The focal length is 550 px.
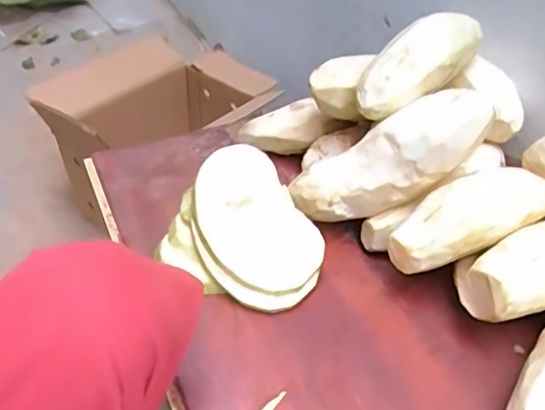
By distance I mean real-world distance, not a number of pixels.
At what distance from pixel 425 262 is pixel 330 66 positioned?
0.198 meters

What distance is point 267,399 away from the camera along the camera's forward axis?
41.9cm

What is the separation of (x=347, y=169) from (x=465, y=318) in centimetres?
16.6

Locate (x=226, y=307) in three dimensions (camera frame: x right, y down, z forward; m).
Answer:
(-0.040, 0.087, 0.467)

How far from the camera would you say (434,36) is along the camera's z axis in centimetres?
48.8

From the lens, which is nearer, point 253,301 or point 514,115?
point 253,301

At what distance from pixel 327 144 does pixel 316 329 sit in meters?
0.190

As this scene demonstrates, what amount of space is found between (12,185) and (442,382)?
2.651ft

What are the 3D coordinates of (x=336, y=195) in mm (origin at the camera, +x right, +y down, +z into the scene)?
(57, -9, 489)

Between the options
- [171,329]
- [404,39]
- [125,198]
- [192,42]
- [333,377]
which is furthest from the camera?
[192,42]

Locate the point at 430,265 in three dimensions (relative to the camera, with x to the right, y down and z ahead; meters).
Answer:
(0.132, 0.050, 0.454)

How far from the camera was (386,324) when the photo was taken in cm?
47.3

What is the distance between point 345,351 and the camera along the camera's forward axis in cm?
45.2

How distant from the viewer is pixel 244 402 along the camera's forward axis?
0.415 metres

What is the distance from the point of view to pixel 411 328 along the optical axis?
1.546 ft

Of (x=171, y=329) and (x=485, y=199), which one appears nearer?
(x=171, y=329)

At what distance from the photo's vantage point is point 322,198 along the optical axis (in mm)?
492

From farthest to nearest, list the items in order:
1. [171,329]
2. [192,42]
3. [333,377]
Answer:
[192,42] → [333,377] → [171,329]

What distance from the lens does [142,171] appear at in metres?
0.575

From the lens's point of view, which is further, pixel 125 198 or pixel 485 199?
pixel 125 198

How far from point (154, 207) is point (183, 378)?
18.6cm

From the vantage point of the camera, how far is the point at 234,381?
42.7 cm

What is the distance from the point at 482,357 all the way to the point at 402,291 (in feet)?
0.280
